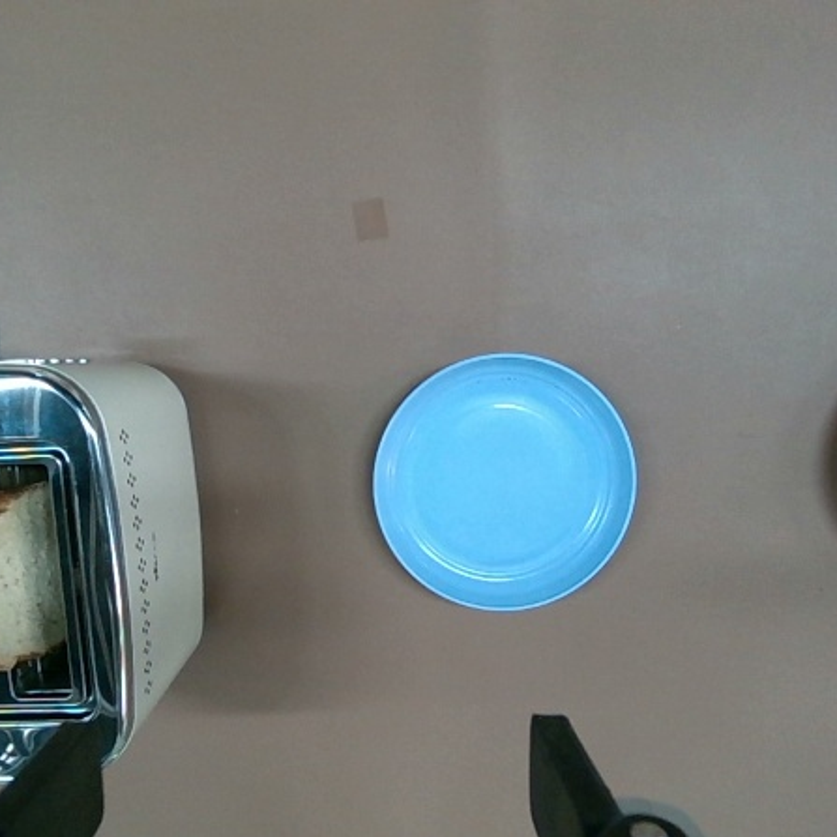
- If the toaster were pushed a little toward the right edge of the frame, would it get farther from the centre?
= no
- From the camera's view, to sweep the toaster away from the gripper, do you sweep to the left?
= yes
